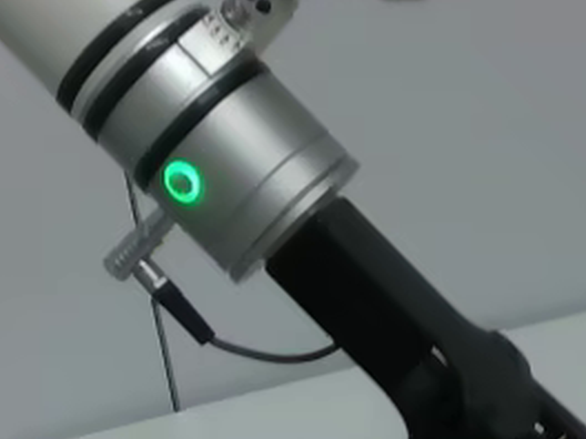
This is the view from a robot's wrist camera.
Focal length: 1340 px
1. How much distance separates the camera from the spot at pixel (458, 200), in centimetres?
Around 93.1cm.
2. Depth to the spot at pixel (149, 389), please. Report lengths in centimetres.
The camera is 88.6cm from the spot at pixel (149, 389).
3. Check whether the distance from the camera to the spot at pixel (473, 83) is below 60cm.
No.
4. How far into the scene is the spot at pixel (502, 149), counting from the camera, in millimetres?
Maybe 934mm.
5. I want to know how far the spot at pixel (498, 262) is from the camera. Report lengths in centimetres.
I'd say 94.6cm.
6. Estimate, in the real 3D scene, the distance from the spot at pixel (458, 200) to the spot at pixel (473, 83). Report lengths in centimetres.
My estimate is 8.1cm.
